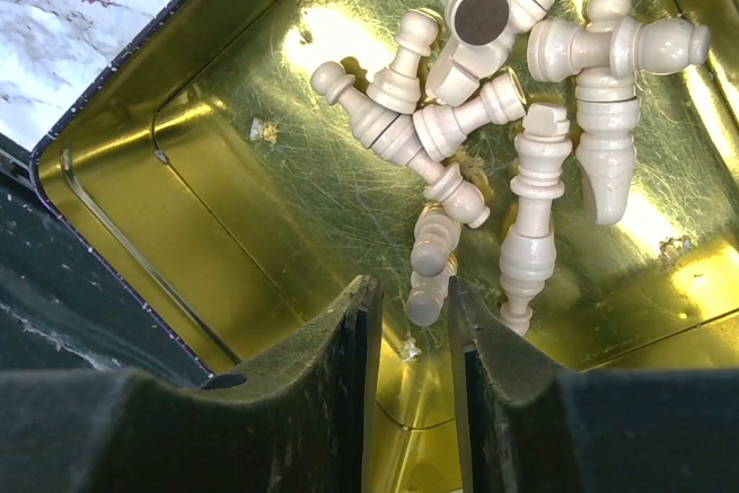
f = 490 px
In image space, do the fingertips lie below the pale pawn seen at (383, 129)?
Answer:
Yes.
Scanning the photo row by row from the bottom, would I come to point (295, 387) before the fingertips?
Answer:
Yes.
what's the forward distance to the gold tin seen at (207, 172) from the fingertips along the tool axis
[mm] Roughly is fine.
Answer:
51 millimetres.
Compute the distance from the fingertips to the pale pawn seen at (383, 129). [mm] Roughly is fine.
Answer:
49 millimetres.
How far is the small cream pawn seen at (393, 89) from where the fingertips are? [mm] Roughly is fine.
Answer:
59 millimetres.
